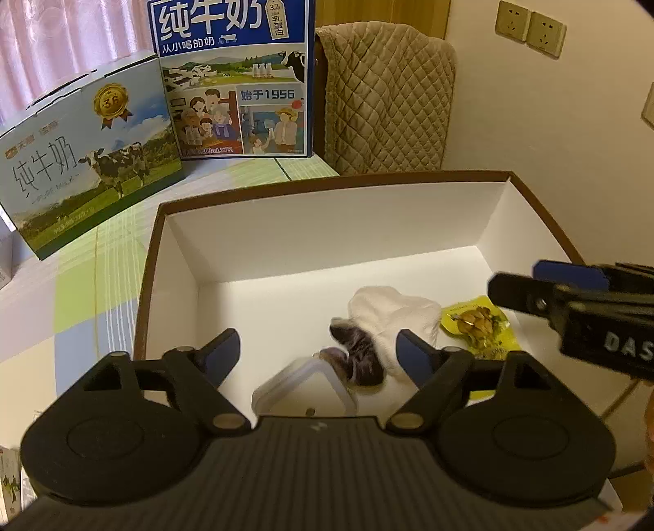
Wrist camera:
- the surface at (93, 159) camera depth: 30.2 cm
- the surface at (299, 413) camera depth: 19.6 cm
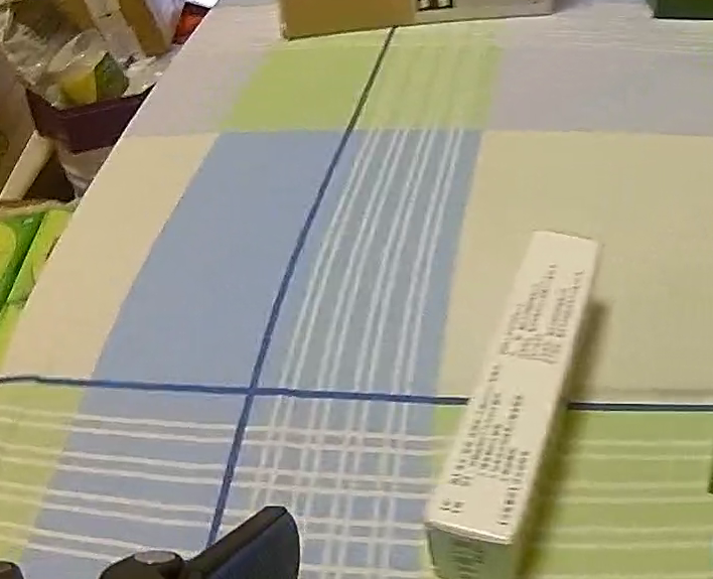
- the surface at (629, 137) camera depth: 37.4 cm
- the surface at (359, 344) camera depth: 30.0 cm
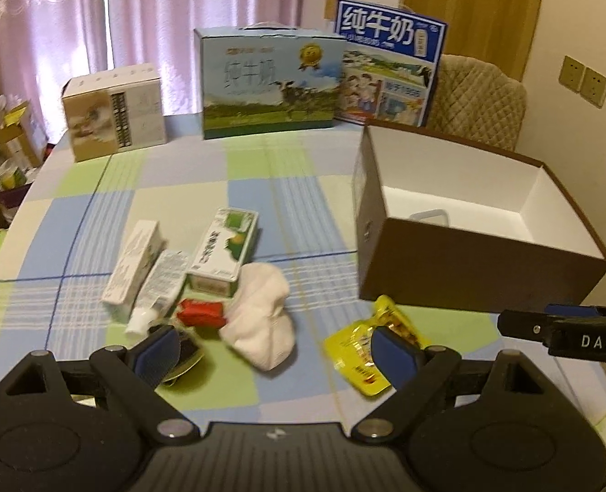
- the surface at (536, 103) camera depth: 81.3 cm
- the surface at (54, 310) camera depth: 30.9 cm
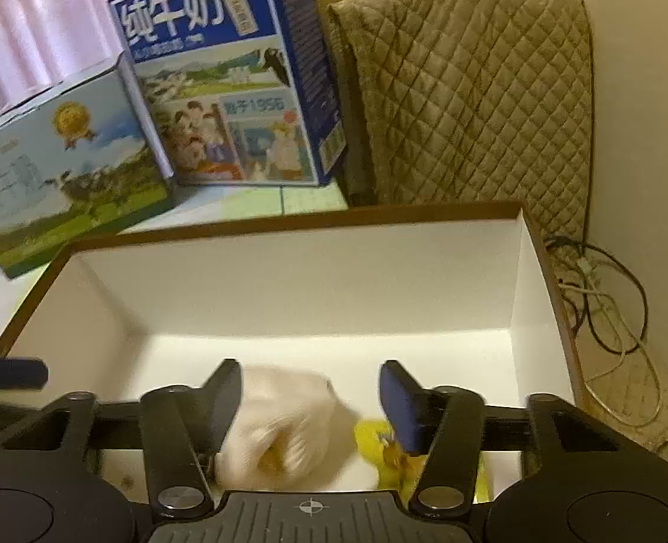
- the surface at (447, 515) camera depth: 5.6 cm
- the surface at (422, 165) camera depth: 60.7 cm
